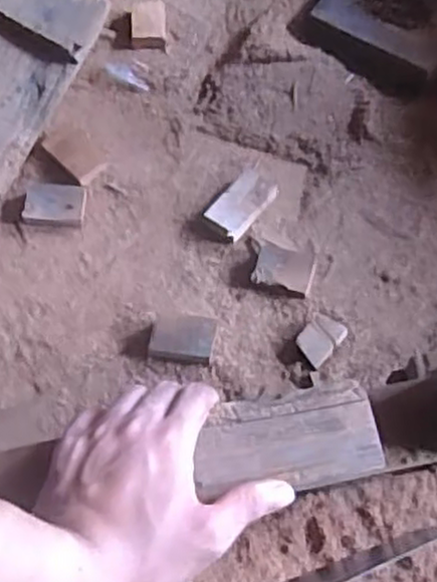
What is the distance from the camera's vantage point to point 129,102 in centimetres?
99.9

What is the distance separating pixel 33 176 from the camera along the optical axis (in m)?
0.953

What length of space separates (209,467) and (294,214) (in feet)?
1.784

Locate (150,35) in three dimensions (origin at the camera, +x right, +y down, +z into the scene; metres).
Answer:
(-0.093, -0.347, 0.986)

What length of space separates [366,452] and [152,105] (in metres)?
0.695

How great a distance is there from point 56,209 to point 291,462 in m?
0.585

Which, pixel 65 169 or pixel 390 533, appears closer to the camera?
pixel 390 533

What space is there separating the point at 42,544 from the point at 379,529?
0.252m

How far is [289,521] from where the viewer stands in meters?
0.495

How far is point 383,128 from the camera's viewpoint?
943 mm

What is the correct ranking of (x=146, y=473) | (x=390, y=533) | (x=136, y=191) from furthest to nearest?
(x=136, y=191) > (x=390, y=533) > (x=146, y=473)

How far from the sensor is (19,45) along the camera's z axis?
939 millimetres

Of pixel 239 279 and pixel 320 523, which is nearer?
pixel 320 523

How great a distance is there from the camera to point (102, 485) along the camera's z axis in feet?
1.226

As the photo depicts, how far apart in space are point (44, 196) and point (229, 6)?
0.382 meters

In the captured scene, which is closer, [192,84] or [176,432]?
[176,432]

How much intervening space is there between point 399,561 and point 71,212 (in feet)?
1.927

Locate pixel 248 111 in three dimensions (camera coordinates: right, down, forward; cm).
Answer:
(4.0, -23.7, 96.6)

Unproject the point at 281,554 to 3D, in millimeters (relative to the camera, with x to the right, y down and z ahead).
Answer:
(40, 164, 490)

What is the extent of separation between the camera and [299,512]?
0.498m

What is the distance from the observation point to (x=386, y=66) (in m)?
0.940

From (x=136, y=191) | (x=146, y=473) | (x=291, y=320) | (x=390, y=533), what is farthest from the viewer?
(x=136, y=191)

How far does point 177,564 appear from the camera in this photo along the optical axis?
14.35 inches
